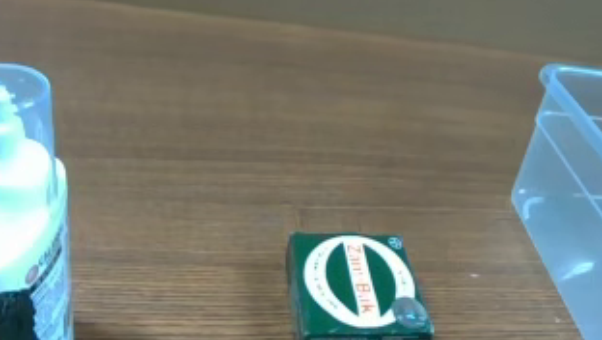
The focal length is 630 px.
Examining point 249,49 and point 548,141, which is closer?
point 548,141

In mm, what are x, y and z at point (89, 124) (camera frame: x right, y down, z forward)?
(-140, -31, 426)

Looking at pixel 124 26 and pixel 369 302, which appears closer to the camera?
pixel 369 302

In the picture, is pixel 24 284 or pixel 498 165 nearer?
pixel 24 284

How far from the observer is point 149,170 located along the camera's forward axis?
398 millimetres

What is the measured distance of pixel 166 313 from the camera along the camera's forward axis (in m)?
0.312

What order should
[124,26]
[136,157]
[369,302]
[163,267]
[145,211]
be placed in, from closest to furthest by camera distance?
1. [369,302]
2. [163,267]
3. [145,211]
4. [136,157]
5. [124,26]

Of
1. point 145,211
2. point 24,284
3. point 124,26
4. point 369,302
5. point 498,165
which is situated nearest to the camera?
point 24,284

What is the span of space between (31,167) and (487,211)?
11.81 inches

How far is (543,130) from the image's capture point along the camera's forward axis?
1.272 feet

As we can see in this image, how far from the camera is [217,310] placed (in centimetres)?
31.8

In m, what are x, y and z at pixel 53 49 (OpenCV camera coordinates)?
(-0.195, -0.096, 0.500)

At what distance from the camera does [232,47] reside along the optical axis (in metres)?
0.555

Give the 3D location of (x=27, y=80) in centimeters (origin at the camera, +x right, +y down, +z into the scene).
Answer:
(-9.4, -3.1, 22.0)

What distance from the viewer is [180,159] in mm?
412

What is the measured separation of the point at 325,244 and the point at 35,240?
15.3 centimetres

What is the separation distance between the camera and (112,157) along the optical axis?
1.320ft

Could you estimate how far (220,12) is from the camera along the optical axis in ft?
1.987

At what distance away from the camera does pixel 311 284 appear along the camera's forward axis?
1.005 ft

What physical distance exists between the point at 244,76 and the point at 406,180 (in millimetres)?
167

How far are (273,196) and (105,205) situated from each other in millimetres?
98
